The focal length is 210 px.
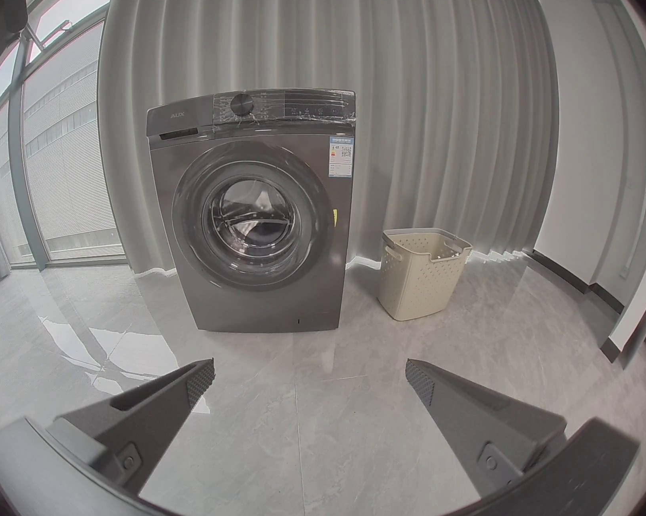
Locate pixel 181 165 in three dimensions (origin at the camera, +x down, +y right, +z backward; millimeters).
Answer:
(-260, -387, -464)

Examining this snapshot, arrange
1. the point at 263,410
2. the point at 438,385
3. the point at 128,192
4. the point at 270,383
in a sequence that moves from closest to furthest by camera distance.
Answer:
1. the point at 438,385
2. the point at 263,410
3. the point at 270,383
4. the point at 128,192

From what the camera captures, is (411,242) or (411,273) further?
(411,242)

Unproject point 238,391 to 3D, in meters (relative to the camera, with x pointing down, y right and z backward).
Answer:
(0.432, -0.266, -0.557)

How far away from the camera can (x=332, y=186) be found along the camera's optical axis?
1.830 ft

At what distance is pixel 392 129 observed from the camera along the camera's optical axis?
3.264 feet

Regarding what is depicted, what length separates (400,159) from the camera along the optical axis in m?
1.08

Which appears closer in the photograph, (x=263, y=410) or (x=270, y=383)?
(x=263, y=410)

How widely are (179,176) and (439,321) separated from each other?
45.91 inches

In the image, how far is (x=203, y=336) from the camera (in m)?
0.74

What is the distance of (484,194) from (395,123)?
855mm

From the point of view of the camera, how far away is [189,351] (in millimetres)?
662

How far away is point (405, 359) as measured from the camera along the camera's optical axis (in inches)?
27.95

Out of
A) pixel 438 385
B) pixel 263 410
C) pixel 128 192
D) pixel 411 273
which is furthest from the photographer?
pixel 128 192

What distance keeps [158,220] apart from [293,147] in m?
1.02

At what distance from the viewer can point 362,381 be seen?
62.9 cm

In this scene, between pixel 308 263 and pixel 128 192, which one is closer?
pixel 308 263

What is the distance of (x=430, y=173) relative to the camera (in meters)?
1.15

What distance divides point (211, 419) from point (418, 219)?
1.42m

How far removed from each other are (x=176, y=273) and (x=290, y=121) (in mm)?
1196

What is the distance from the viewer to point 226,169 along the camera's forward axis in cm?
50.1

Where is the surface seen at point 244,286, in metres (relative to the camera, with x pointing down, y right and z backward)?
(0.099, -0.269, -0.670)

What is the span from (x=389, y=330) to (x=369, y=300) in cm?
21.3
